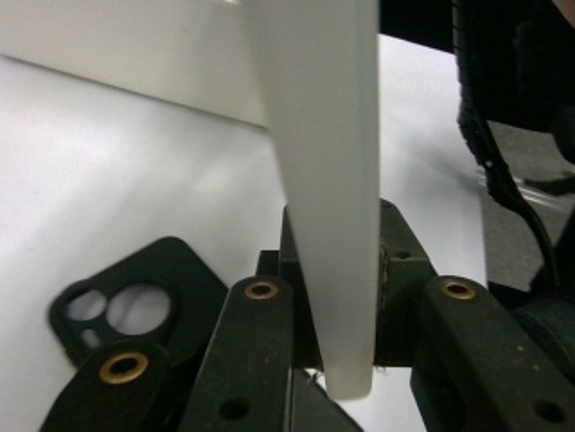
Which one is more in the foreground, the surface at (18, 67) or the surface at (159, 182)? Tell me briefly.
Looks like the surface at (159, 182).
what depth is the surface at (103, 110) at
Answer in a sentence.
I'd say 30.7 cm.
How far away does the surface at (385, 308) sit from the point where this was shot? Answer in a sentence.
It's about 8.2 cm away.
Is the surface at (196, 182) set back farther from the camera than the surface at (250, 348)? Write 1 for yes and 0 for no.
1
Where along the depth axis is the surface at (437, 400), counting from the camera? Answer in a sentence.
That's 7.0 cm.
